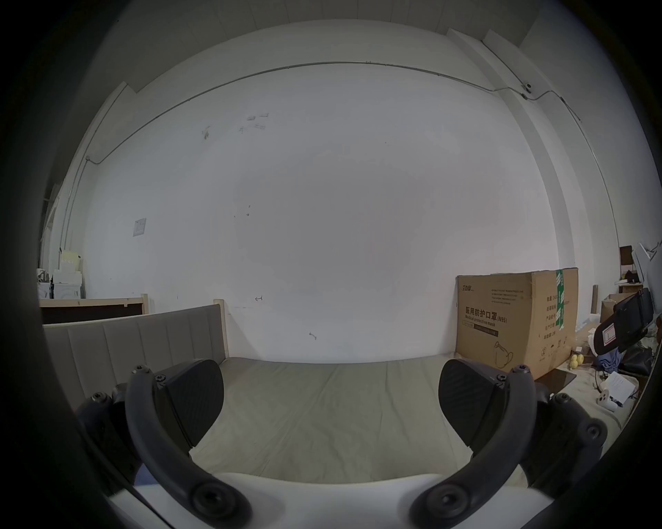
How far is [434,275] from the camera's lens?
1103 mm

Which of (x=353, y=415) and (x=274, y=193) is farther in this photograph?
(x=274, y=193)

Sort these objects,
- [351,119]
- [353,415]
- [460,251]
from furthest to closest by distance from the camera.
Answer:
[351,119]
[460,251]
[353,415]

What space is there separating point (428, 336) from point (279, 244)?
3.563ft

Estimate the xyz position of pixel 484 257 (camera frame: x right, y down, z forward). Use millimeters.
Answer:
(1061, -54, 1090)

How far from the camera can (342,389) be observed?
2.474 ft

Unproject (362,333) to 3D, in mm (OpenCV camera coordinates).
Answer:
(180, 401, 1096)

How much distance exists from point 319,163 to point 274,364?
1304 millimetres

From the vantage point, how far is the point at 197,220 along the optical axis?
1202 millimetres

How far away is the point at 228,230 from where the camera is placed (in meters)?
1.183

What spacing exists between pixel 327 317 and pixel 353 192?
2.557 ft

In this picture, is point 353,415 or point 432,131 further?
point 432,131

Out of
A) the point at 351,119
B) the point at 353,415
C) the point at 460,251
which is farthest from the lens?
the point at 351,119

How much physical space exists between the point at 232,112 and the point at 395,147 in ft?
4.877

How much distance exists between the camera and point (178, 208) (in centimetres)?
122.0

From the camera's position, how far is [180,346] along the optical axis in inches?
26.97

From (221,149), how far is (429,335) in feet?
6.738

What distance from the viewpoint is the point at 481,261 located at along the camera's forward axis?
1.089 metres

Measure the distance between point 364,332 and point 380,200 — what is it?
80.8 cm

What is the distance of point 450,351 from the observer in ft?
3.416

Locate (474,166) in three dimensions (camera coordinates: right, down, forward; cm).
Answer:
(111.7, -77.2, 113.4)

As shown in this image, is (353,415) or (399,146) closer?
(353,415)

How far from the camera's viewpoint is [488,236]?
1.096m
